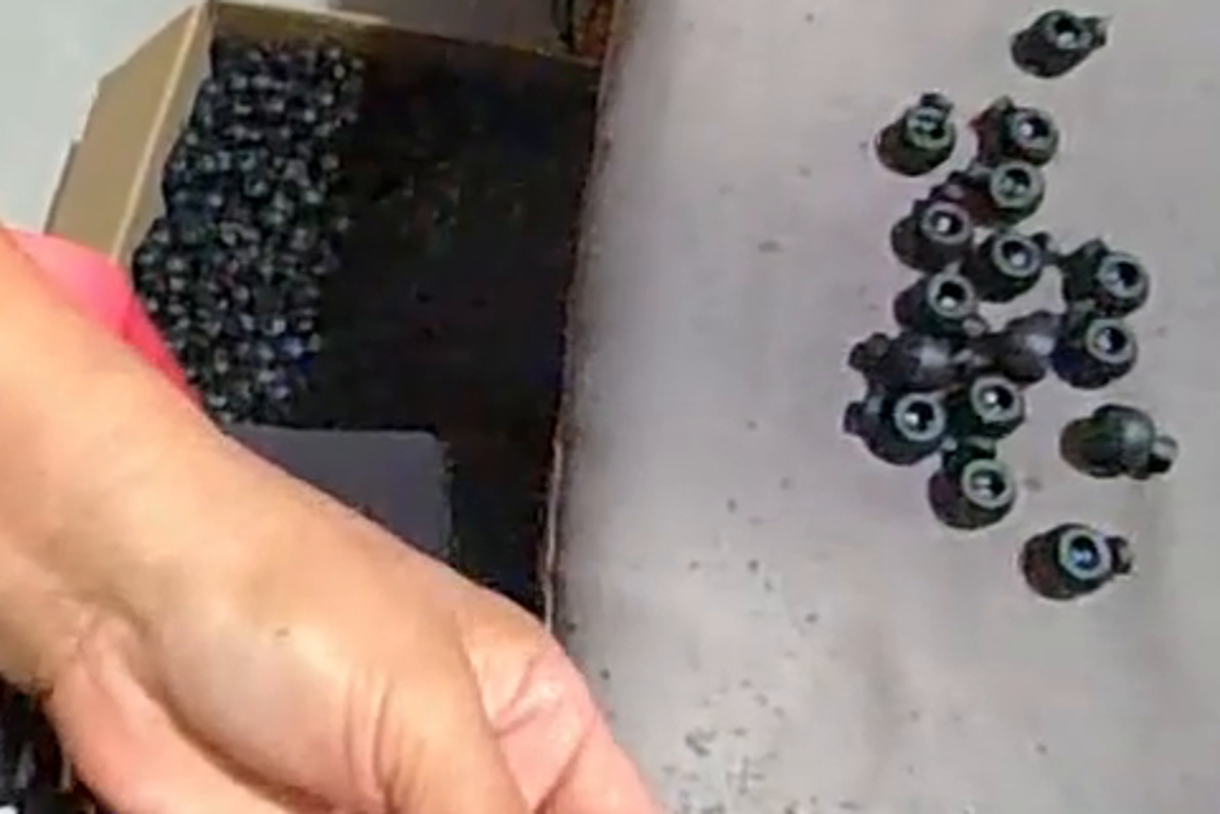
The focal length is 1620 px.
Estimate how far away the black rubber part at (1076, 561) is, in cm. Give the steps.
Endpoints: (1019, 561), (1132, 561)
Real size ~ 2.5 cm
Size in pixels = 1132 - 1019 = 113 px
Distance = focal length * real size / size in pixels = 1620 * 2.5 / 113 = 35.8 cm
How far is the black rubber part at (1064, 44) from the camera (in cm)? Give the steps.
Endpoints: (1023, 72), (1096, 15)
Real size ~ 2.4 cm
Size in pixels = sqrt((1096 - 1023)**2 + (72 - 15)**2) = 93 px
Distance = focal length * real size / size in pixels = 1620 * 2.4 / 93 = 41.8 cm
